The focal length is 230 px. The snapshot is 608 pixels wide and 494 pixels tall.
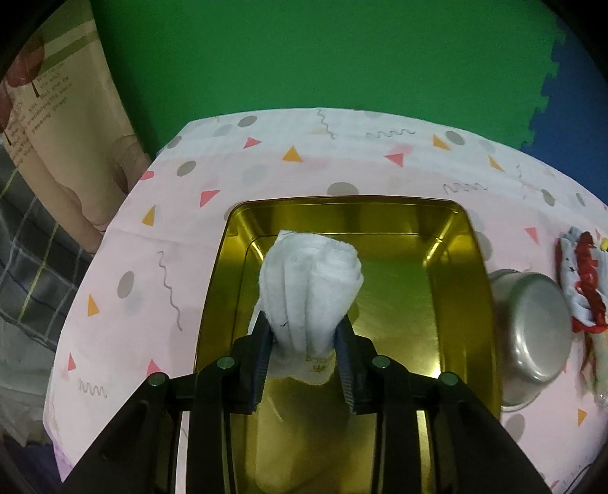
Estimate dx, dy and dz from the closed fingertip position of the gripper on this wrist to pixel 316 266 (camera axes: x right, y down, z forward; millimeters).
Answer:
(6, -31, -24)

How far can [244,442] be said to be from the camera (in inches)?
4.88

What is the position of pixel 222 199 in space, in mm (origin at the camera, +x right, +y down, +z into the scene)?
(-86, -62, 235)

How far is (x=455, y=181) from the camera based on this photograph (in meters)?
0.210

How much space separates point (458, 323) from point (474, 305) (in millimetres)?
22

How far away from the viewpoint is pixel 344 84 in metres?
0.267

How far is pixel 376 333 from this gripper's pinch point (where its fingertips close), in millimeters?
59

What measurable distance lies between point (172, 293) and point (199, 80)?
1.204 ft

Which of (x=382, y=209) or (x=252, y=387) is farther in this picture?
(x=382, y=209)

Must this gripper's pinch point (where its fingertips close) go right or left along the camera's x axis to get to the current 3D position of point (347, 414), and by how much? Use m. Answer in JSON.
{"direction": "right", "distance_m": 0.030}

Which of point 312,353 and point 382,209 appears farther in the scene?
point 382,209

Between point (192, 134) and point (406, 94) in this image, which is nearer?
point (406, 94)

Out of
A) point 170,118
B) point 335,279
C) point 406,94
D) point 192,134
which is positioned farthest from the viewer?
point 170,118

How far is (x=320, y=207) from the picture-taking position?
163 mm

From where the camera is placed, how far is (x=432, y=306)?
0.508ft

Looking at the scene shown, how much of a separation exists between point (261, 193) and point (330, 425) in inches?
8.44

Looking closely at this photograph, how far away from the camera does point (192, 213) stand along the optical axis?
233mm

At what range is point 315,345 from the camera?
0.363 ft

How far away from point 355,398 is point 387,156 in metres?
0.249

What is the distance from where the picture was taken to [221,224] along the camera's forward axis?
218 mm

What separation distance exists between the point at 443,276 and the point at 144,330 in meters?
0.265

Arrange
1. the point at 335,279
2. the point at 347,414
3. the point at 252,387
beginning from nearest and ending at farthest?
the point at 252,387 → the point at 335,279 → the point at 347,414

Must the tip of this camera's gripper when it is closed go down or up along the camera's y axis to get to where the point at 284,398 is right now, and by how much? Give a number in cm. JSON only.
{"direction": "down", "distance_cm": 6.1}

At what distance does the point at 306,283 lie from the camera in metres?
0.107

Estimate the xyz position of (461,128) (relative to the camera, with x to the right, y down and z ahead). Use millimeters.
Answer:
(243, -198, 256)

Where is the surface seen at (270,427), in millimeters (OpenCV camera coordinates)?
(-22, 117, 130)

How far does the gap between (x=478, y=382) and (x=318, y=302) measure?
0.119 meters
